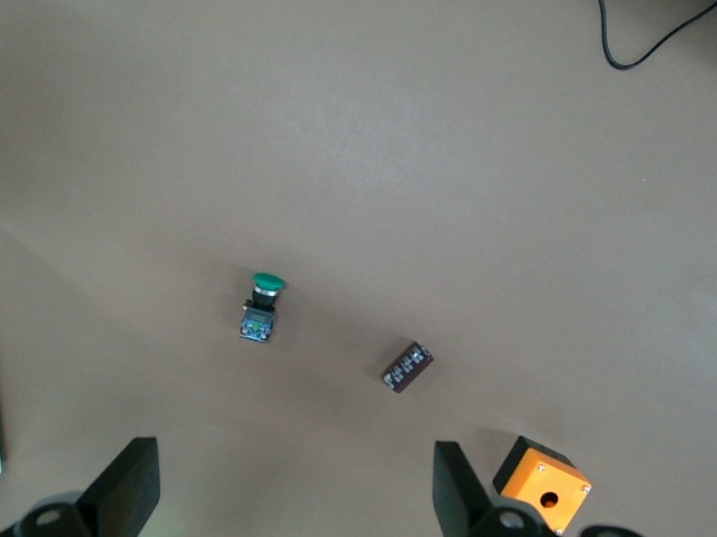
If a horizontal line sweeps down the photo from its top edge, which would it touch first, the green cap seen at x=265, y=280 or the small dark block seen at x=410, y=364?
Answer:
the green cap
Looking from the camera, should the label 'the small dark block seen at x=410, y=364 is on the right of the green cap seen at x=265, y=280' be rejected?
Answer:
no
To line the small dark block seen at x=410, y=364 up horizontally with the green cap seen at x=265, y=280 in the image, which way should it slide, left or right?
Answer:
left
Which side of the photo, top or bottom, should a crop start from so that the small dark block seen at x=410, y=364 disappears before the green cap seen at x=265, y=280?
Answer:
bottom
